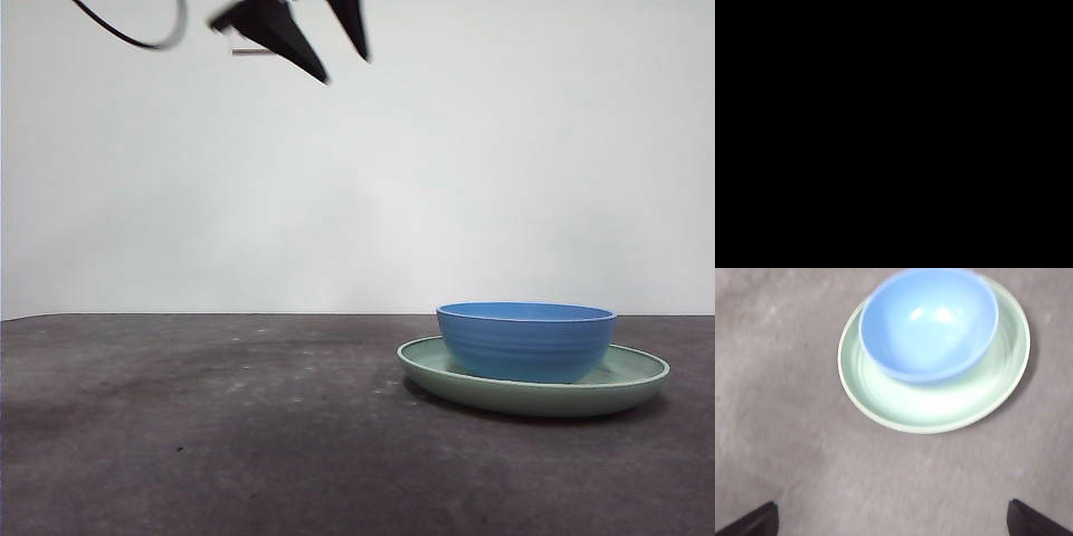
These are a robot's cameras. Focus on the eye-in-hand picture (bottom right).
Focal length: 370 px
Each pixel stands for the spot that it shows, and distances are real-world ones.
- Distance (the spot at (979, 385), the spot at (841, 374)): 146 millimetres.
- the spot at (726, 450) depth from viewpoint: 412 millimetres.
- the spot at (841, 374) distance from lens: 403 millimetres.
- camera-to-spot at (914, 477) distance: 357 millimetres.
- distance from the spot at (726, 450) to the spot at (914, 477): 213 millimetres.
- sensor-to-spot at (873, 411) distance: 382 millimetres.
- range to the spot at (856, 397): 390 millimetres.
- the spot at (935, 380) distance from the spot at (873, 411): 71 millimetres.
